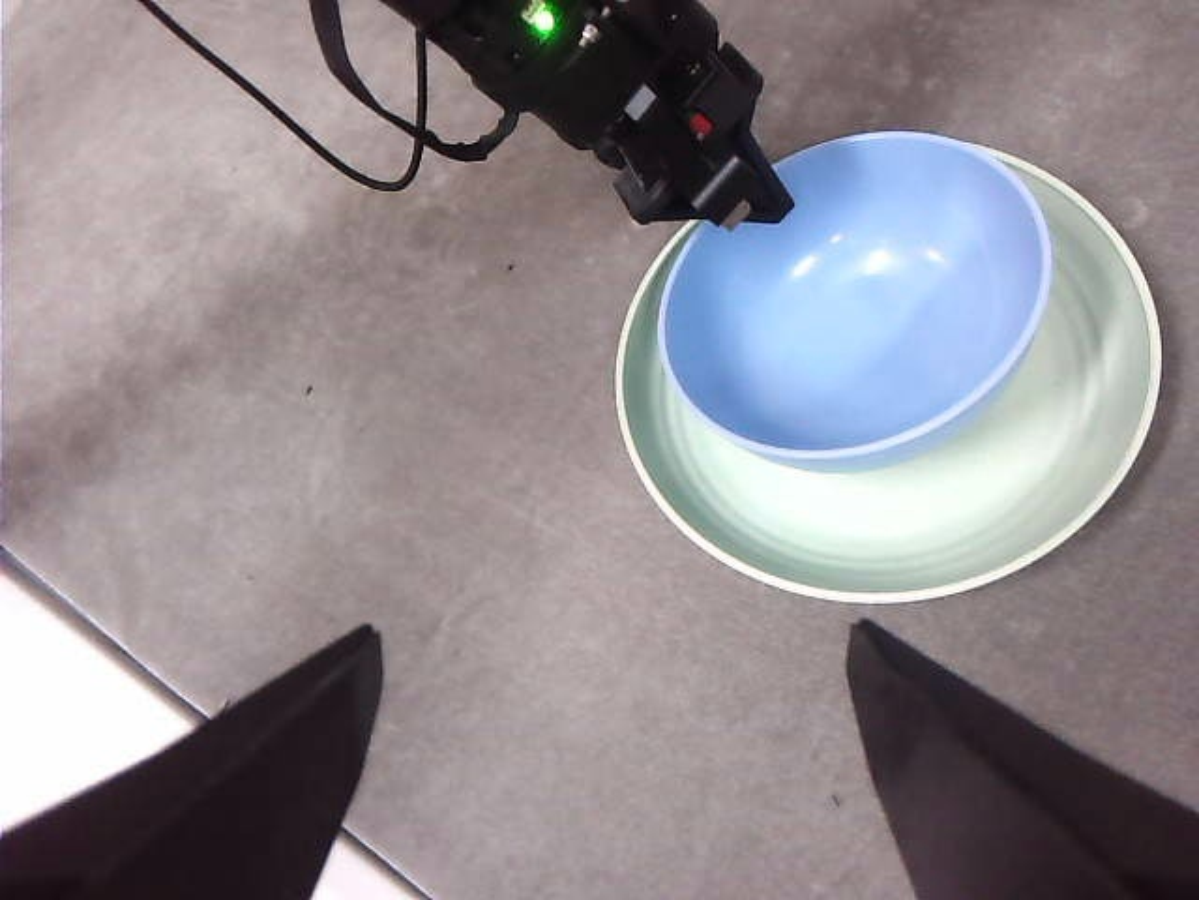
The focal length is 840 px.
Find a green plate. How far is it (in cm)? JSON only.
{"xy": [902, 537], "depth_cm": 31.8}
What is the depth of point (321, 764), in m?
0.10
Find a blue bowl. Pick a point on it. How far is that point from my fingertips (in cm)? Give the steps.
Where the fingertips would meet: pixel (621, 650), depth ≈ 12.3 cm
Blue bowl: pixel (855, 291), depth ≈ 35.7 cm
Ahead = object depth - fingertip depth = 35.7 - 12.3 = 23.4 cm
Right of the fingertips ≈ 10.0 cm
Down from the fingertips ≈ -9.5 cm
Total distance = √(ahead² + right² + down²) = √(23.4² + 10.0² + (-9.5)²) = 27.2 cm
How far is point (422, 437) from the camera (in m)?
0.40
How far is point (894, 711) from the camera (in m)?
0.10
